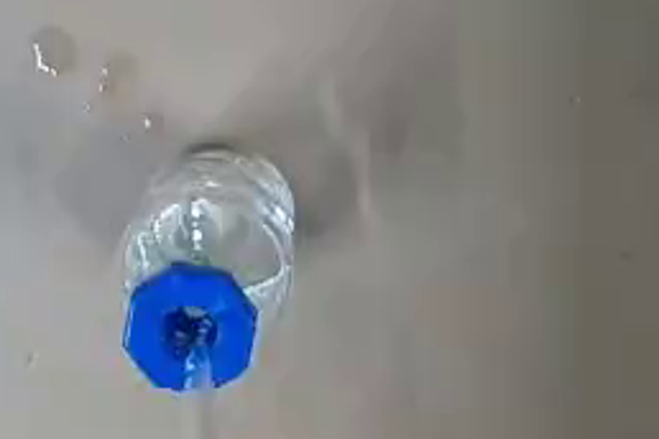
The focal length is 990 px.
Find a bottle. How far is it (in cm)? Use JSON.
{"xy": [210, 236], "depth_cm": 28.5}
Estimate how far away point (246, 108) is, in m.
0.35
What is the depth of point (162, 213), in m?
0.31
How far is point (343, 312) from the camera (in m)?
0.37
